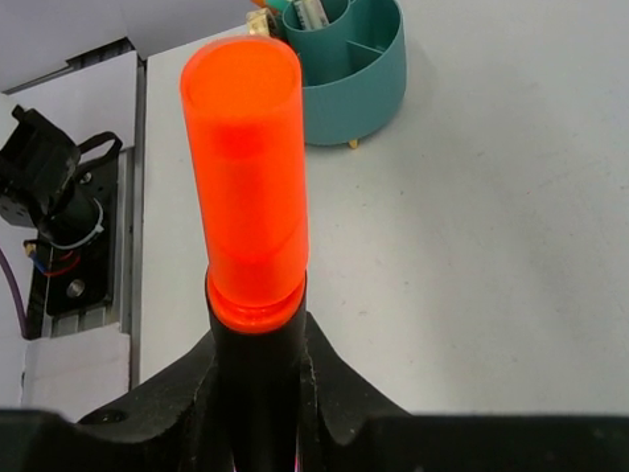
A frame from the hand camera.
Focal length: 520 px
Tell me if the orange cap @ (245, 164) is nearer to the camera than 4 inches. Return a boolean.
true
Which sits closer to the camera, the black marker @ (246, 204) or point (140, 351), in this frame?
black marker @ (246, 204)
Estimate how far from the lens point (564, 296) is. I need it in inches. Digits only.
16
What is the true 3D distance from the black marker @ (246, 204) to the round teal tub @ (356, 87)? I need it in inches. Digits only.
16
How far from the camera would you say the round teal tub @ (356, 87) is? I need it in inches. Digits only.
18
